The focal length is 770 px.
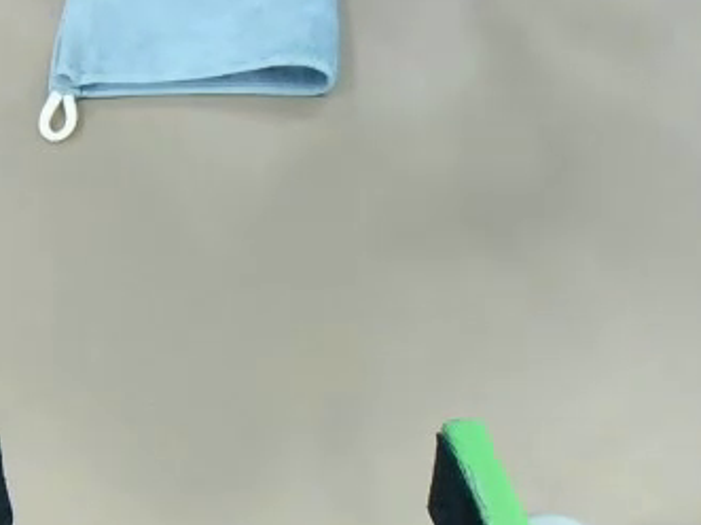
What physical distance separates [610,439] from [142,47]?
34.3 centimetres

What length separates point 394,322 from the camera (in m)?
0.37

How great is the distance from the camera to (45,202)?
0.38 metres

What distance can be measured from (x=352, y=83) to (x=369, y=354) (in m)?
0.17

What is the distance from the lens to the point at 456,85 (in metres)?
0.46

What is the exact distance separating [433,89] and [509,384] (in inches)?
7.27

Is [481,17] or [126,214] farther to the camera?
[481,17]

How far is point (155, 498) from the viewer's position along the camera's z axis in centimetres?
31.4

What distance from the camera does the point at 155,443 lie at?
1.071 ft

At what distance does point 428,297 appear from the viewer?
1.253 ft

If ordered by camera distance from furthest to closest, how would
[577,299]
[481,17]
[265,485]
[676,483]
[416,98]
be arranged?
[481,17]
[416,98]
[577,299]
[676,483]
[265,485]

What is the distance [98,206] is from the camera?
383 millimetres

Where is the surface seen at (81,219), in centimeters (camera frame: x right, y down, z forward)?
(-13.8, -2.2, 37.7)

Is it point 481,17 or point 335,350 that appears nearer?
point 335,350

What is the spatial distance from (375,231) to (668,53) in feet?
0.89

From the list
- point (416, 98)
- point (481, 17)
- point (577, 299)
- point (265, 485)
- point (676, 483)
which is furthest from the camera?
point (481, 17)

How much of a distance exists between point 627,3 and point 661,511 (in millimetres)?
362

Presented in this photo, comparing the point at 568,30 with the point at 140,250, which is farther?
the point at 568,30

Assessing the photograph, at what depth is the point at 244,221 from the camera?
1.276ft

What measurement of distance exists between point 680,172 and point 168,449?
0.34 meters

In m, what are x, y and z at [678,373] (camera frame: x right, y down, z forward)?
(0.174, 0.058, 0.378)

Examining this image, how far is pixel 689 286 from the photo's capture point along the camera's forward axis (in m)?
0.41

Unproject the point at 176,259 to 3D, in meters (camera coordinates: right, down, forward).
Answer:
(-0.086, -0.001, 0.374)
